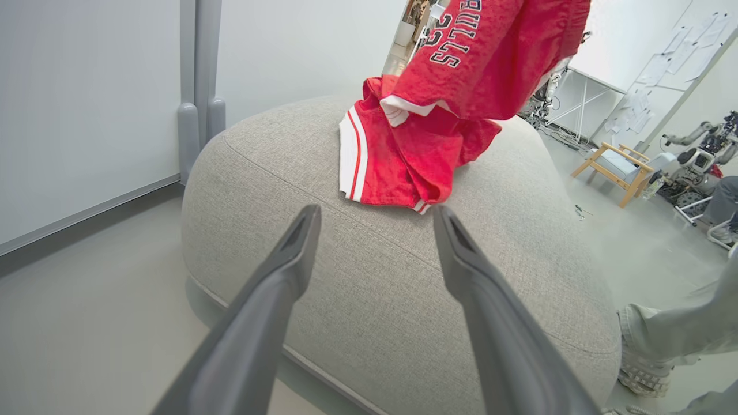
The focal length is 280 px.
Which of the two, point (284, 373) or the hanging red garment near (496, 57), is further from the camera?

point (284, 373)

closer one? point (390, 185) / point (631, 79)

point (390, 185)

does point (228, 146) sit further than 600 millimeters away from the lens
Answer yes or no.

no

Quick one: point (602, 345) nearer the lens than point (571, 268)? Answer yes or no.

yes

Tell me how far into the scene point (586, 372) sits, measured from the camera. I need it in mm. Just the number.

255

